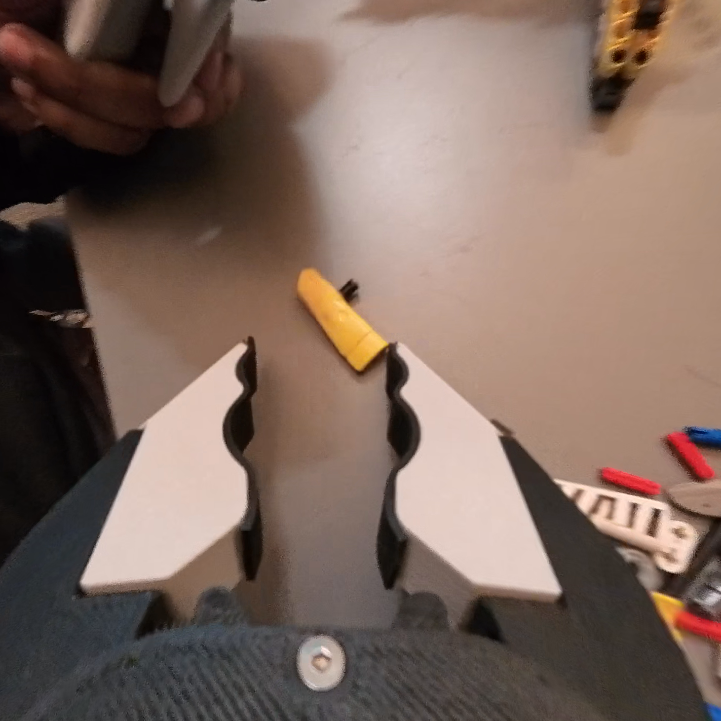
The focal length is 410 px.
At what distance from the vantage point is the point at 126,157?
19.9cm

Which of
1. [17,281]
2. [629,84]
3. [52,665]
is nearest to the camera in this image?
[52,665]

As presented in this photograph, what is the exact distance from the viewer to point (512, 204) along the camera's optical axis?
0.567ft

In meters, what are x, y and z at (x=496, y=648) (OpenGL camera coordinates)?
(0.017, -0.036, -0.052)

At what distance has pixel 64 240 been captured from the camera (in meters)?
0.281

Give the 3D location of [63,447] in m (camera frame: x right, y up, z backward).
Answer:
(-0.161, -0.047, -0.202)

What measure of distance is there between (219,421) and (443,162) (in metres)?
0.149

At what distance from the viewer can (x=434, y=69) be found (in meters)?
0.196

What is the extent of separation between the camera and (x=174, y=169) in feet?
0.639

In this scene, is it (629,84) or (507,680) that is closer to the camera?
(507,680)

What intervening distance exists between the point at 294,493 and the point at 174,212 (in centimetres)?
14.1

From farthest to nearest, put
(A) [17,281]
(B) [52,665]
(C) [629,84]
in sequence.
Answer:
1. (A) [17,281]
2. (C) [629,84]
3. (B) [52,665]

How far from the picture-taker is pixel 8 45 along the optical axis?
0.132m

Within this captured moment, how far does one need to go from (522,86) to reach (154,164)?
17.2 centimetres

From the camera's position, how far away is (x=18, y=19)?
0.138 meters

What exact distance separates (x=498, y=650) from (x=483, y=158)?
0.179 metres

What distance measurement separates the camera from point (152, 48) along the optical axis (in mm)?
159

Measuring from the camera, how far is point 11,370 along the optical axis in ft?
0.650

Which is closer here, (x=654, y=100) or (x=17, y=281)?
(x=654, y=100)

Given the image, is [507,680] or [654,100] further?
[654,100]

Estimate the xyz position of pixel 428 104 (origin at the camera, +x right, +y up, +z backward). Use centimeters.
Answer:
(2.8, 11.3, -19.1)

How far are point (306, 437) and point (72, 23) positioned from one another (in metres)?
0.140

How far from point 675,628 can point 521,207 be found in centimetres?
14.9
